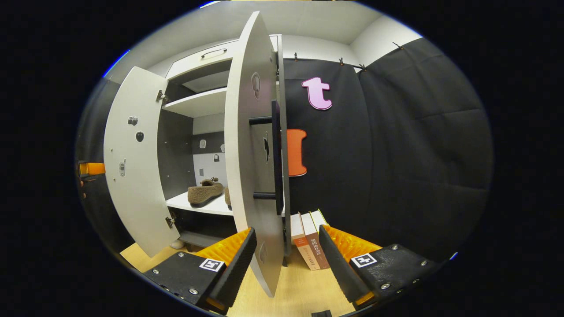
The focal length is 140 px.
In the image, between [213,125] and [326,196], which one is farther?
[326,196]

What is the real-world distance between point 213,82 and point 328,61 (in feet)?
3.061

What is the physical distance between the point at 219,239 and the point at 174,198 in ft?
0.970

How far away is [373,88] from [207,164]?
1285mm

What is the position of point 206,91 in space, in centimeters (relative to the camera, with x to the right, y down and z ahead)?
(-45.8, -48.0, 65.0)

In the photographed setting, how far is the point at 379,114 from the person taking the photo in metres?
0.751

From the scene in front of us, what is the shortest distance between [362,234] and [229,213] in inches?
39.27

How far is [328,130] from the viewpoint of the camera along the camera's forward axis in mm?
817

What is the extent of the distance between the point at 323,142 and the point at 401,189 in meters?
0.616

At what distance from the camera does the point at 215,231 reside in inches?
21.34

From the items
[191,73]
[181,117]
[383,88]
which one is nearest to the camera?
[191,73]

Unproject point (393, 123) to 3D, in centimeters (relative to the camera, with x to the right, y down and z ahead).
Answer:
(70.7, -27.5, 65.8)

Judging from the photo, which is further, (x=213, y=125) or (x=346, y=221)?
(x=346, y=221)

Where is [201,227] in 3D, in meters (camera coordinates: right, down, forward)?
(-0.417, 0.381, 0.559)

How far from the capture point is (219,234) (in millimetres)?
528

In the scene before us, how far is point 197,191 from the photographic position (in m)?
0.432

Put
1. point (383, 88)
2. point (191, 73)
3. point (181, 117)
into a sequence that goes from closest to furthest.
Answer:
point (191, 73) → point (181, 117) → point (383, 88)

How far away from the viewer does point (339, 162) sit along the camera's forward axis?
0.822 metres

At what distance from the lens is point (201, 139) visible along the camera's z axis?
0.701 meters

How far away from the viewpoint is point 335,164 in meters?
0.823

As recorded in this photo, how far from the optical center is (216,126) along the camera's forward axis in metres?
0.697

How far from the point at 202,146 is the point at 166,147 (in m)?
0.246
